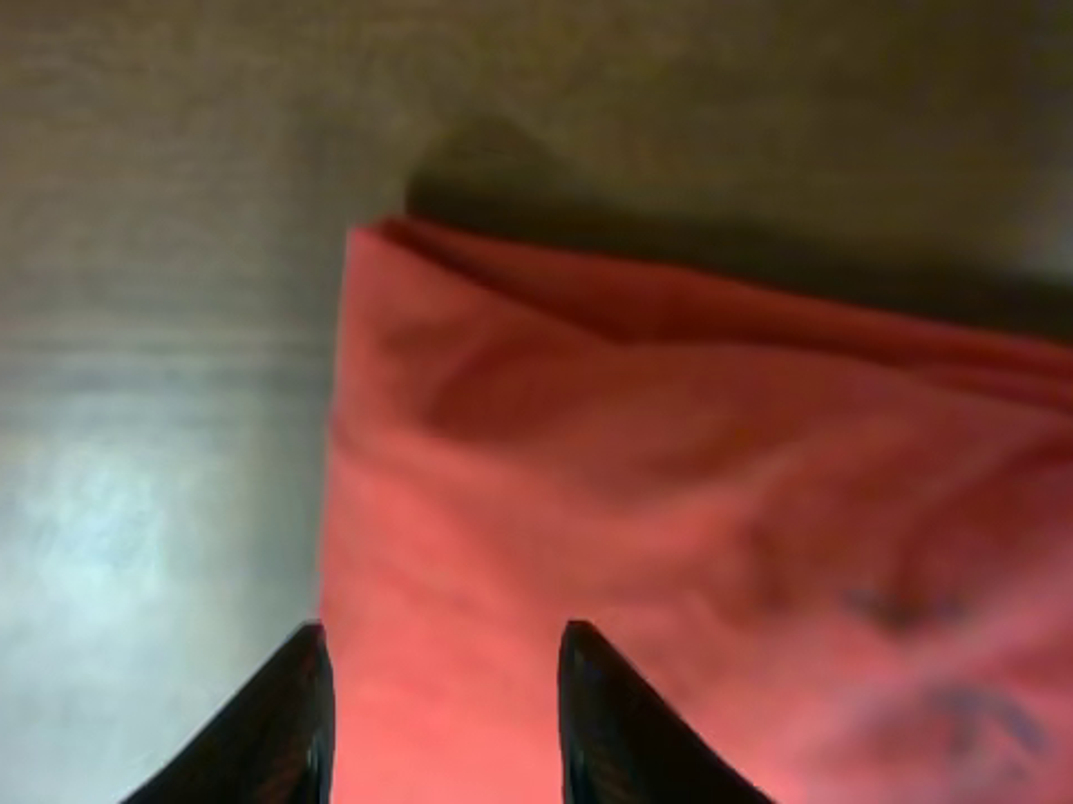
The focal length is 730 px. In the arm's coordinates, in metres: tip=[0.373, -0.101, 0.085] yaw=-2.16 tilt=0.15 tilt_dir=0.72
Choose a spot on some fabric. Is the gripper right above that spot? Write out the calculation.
Fabric: at (823, 490)
Spot straight below the gripper: (501, 394)
Error right in the image: about 0.078 m
Error up in the image: about -0.018 m
Image right, in the arm's axes = (cos(yaw), sin(yaw)) = (cos(-2.16), sin(-2.16)) = (-0.556, -0.831)
Image up, in the arm's axes = (-sin(yaw), cos(yaw)) = (0.831, -0.556)
Move = error right * image right + error up * image up = 0.078 * (-0.556, -0.831) + (-0.018) * (0.831, -0.556) = (-0.058, -0.055) m
Goal = tip + move = (0.373, -0.101) + (-0.058, -0.055) = (0.315, -0.156) m
Distance to move = sqrt((-0.058)^2 + (-0.055)^2) = 0.080 m
Lined up (within 0.02 m)? 0.080 >= 0.02, so no
